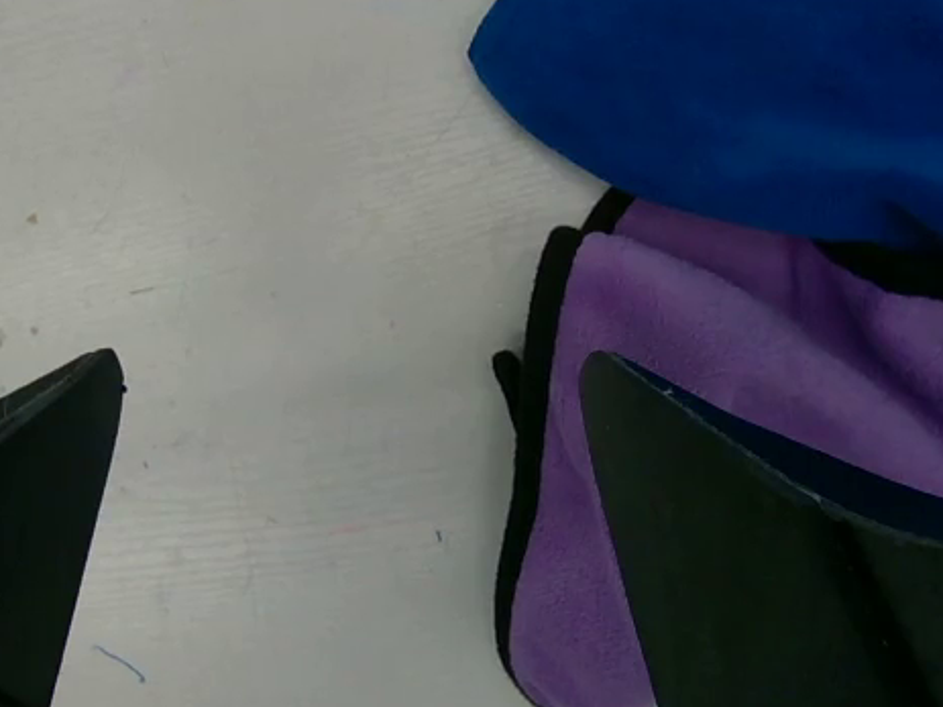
Operator: Under 400 millimeters from my fingertips to the towel at column 866, row 373? Return a boolean.
Robot: True
Operator: How far in front of the tool tip does the blue cloth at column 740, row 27 sit along the tool axis, ignoring sideways offset? In mm, please. A rough figure will do.
Robot: 127 millimeters
Operator: I need to center on the blue cloth. Shift left or right?
Robot: Right
